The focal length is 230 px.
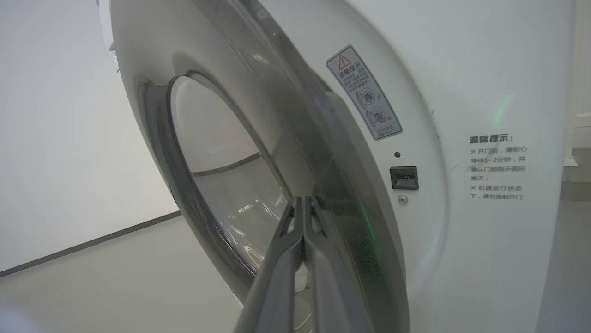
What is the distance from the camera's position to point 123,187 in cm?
123.6

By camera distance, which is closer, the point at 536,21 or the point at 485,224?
the point at 536,21

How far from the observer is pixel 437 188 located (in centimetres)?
15.4

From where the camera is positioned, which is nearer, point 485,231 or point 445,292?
point 485,231

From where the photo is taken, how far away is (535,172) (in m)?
0.115

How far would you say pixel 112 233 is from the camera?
1.280 m

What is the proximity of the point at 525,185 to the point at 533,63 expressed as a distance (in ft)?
0.213

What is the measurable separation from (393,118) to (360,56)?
0.047 metres

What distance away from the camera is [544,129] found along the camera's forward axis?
106 millimetres

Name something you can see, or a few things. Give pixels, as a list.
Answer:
- door [221,152]

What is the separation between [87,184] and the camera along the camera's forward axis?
3.859 feet

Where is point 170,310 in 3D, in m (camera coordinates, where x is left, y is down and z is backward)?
(0.427, 0.491, -0.744)

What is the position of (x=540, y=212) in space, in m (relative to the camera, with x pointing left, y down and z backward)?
(-0.139, 0.026, -0.121)

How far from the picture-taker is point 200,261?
946mm

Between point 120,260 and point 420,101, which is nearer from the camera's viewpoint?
point 420,101

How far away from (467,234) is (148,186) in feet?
4.909

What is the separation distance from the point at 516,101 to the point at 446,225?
0.296 ft

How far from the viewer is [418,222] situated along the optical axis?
178 millimetres
